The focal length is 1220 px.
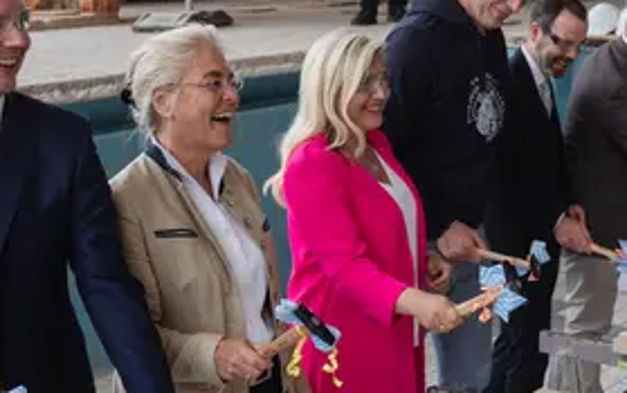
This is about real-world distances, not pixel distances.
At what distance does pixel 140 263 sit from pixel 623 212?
2.20 m

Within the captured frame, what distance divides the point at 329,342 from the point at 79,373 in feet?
1.63

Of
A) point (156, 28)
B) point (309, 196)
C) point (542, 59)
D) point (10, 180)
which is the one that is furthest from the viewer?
point (156, 28)

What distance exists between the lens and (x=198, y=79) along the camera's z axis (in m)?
2.49

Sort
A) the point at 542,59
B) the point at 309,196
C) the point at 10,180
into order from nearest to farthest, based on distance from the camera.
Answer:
the point at 10,180
the point at 309,196
the point at 542,59

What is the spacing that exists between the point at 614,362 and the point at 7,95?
1618 mm

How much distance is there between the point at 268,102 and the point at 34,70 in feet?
3.83

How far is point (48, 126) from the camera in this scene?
230cm

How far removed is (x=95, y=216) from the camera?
2.30m

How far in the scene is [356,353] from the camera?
2935 mm

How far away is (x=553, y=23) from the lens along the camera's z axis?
3944mm

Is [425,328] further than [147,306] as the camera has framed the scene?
Yes

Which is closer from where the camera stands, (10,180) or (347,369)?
(10,180)

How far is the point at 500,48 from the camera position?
3.56 meters

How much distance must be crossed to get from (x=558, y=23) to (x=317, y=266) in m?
1.46

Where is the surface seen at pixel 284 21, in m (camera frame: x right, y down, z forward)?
(-0.20, -1.21, 8.63)

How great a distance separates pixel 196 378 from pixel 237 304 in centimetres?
19

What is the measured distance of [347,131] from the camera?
2.87 meters

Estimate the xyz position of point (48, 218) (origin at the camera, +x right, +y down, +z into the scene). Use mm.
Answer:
(-485, 42, 2250)

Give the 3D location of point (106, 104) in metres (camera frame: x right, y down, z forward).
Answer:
(-0.91, -0.40, 5.43)

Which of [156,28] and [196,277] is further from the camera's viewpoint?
[156,28]

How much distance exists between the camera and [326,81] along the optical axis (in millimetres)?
2869

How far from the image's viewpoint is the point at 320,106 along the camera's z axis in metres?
2.88
